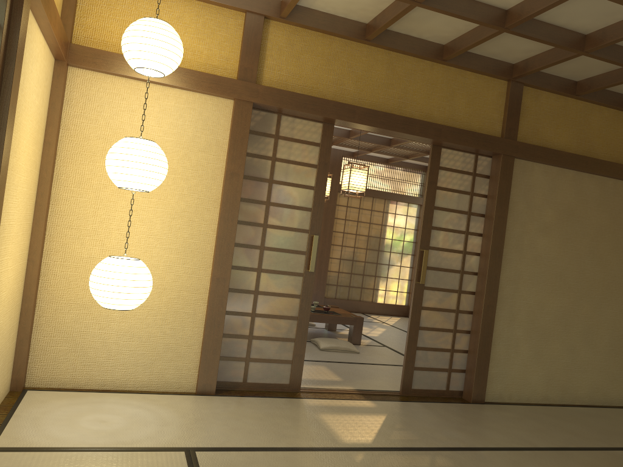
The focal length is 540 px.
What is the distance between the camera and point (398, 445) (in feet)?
11.4

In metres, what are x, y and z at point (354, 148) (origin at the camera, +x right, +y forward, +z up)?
(0.73, 9.22, 1.45)

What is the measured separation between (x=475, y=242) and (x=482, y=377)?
1211mm

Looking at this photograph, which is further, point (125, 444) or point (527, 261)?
point (527, 261)

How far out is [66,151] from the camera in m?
3.74

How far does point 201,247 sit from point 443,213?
219 cm

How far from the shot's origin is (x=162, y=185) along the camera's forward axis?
3950 millimetres

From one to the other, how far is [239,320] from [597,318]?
3.52 metres

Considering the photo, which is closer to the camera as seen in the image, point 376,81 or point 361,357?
point 376,81

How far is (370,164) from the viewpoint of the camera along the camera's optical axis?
33.8 feet

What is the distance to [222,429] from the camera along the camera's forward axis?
11.0 ft

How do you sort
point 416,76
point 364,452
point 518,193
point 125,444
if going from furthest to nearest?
point 518,193
point 416,76
point 364,452
point 125,444

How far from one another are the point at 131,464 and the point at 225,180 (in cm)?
206

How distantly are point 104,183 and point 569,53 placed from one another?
3635 mm

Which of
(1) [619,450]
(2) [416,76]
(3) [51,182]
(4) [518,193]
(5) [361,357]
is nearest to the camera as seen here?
(3) [51,182]

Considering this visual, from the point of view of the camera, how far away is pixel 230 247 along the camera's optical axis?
13.3ft

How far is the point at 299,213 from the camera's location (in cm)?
442

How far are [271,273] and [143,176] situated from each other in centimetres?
155

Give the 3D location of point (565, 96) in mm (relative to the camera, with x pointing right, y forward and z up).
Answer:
(2390, 5077, 1291)

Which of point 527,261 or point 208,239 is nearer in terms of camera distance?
point 208,239

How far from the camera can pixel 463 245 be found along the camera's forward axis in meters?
4.92

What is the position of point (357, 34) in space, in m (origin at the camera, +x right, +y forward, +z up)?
(0.37, 4.32, 1.60)

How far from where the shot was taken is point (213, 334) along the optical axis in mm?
4045
